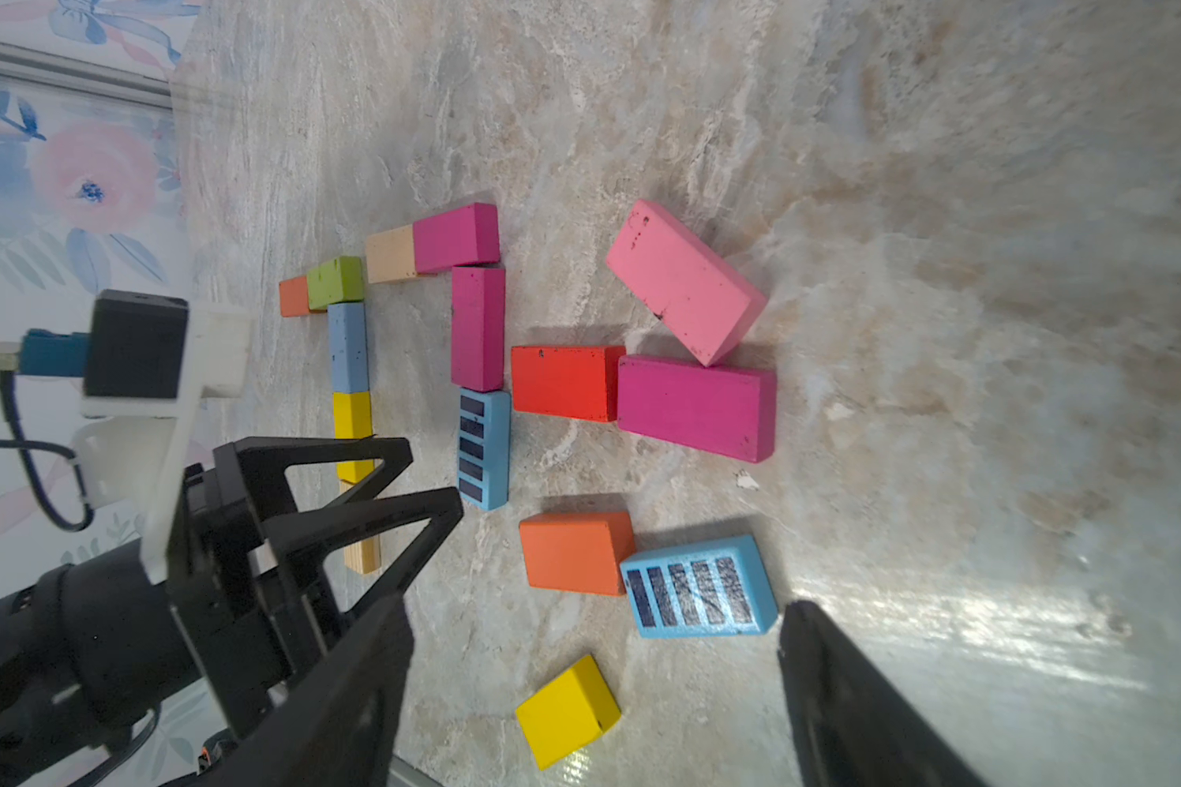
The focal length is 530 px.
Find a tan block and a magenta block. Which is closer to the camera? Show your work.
Tan block: pixel (387, 246), depth ≈ 33.6 cm
Magenta block: pixel (702, 408), depth ≈ 19.5 cm
Depths: 19.5 < 33.6
Closer to the camera: magenta block
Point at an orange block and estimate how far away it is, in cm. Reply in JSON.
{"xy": [576, 546], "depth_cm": 24.1}
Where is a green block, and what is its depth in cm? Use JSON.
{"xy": [334, 282], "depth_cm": 38.7}
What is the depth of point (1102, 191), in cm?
13.4
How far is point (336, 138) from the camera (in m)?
0.405
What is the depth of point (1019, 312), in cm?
14.6
